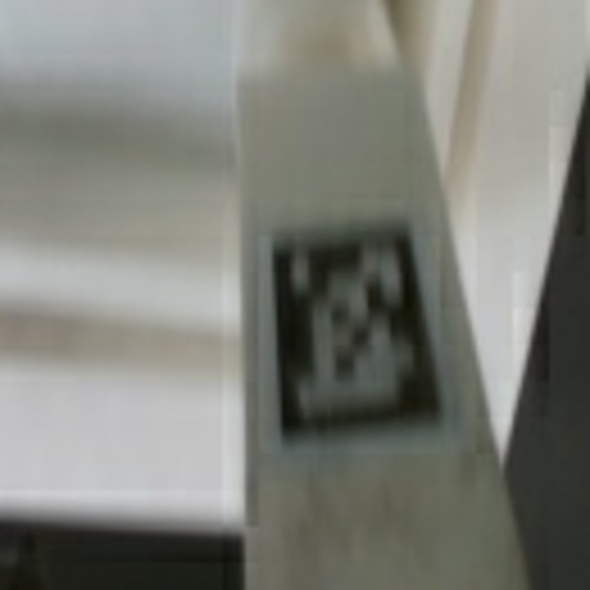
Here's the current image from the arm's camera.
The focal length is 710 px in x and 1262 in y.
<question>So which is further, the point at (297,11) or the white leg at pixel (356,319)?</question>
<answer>The point at (297,11)</answer>
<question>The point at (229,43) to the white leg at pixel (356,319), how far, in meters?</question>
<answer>0.076 m</answer>
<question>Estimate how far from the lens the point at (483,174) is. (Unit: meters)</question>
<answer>0.144 m</answer>
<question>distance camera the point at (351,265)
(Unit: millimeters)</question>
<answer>96 mm</answer>
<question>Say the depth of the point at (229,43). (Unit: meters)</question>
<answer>0.157 m</answer>
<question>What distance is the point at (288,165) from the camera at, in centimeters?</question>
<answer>10.6 cm</answer>
